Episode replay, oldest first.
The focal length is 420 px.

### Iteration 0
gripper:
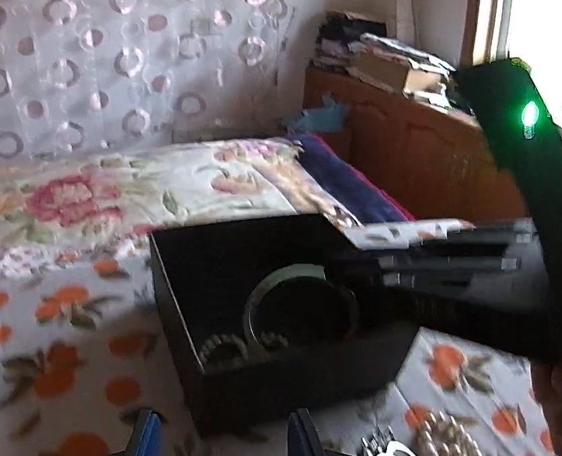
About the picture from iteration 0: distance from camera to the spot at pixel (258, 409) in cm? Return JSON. {"estimate_cm": 19}

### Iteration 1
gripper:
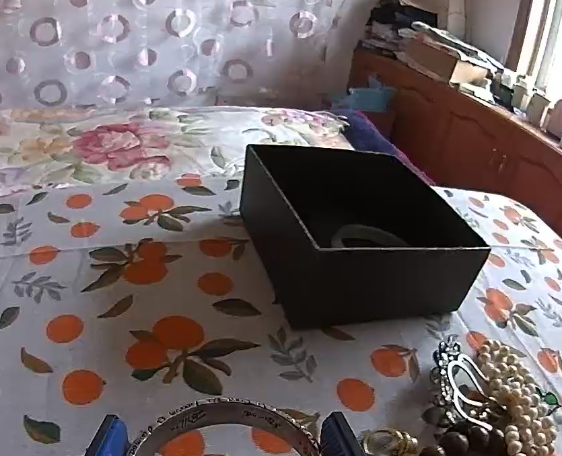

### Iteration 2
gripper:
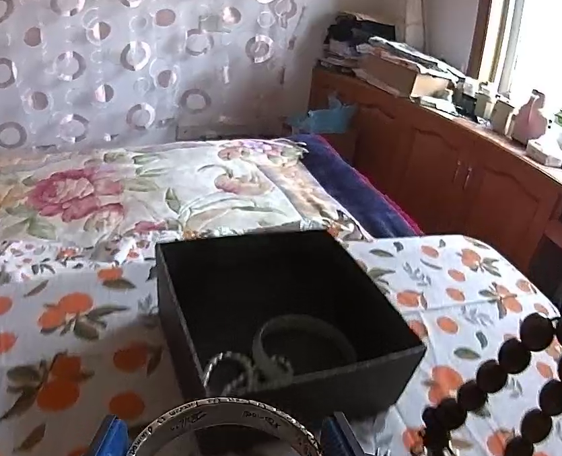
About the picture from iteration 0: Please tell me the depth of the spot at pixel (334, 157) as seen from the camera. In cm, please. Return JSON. {"estimate_cm": 140}
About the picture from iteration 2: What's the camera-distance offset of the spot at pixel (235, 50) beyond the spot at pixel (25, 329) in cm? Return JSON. {"estimate_cm": 174}

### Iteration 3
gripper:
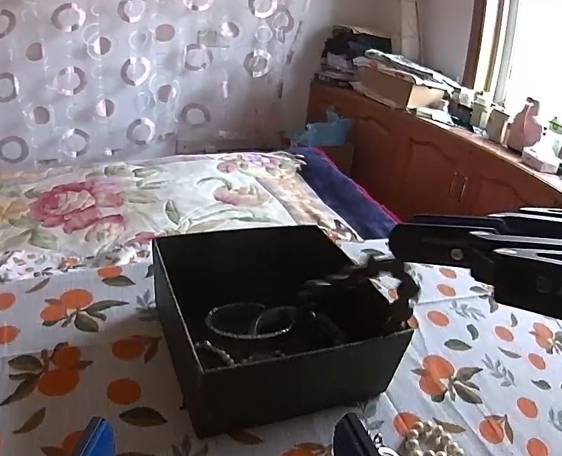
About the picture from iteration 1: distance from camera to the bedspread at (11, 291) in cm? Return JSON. {"estimate_cm": 21}
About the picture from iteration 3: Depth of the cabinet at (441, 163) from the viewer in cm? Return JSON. {"estimate_cm": 158}
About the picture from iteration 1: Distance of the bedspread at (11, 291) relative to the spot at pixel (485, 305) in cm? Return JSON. {"estimate_cm": 33}
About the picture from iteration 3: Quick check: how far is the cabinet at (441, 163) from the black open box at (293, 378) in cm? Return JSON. {"estimate_cm": 156}
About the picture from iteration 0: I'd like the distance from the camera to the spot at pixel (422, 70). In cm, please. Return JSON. {"estimate_cm": 167}
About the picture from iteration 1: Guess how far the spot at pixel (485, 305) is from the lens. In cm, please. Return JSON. {"estimate_cm": 29}
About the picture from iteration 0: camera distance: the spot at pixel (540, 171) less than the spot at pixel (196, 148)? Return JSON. {"estimate": true}
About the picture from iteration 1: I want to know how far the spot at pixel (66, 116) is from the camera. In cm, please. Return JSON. {"estimate_cm": 118}
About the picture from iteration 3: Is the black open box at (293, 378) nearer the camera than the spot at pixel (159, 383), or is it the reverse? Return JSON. {"estimate": "black open box at (293, 378)"}
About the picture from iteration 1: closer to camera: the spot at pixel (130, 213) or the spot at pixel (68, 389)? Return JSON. {"estimate": "spot at pixel (68, 389)"}
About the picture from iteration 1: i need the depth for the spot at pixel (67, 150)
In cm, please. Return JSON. {"estimate_cm": 99}
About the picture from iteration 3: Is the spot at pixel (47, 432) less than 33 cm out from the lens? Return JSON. {"estimate": true}
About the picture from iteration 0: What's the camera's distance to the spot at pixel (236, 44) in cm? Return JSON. {"estimate_cm": 199}
